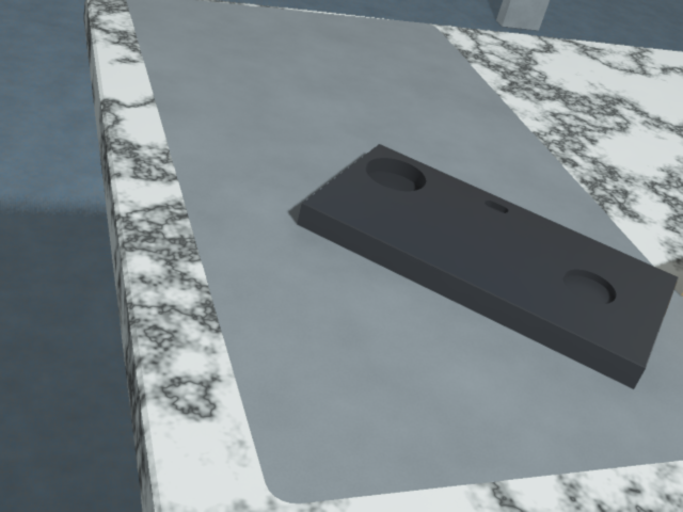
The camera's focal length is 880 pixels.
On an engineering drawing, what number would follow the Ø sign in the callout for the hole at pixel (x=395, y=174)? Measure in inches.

1.4

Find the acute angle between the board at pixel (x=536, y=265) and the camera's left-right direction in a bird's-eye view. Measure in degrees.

28

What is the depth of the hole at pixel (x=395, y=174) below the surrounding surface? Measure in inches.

0.4

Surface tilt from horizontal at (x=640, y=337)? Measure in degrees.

0

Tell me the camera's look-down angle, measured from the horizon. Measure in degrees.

34

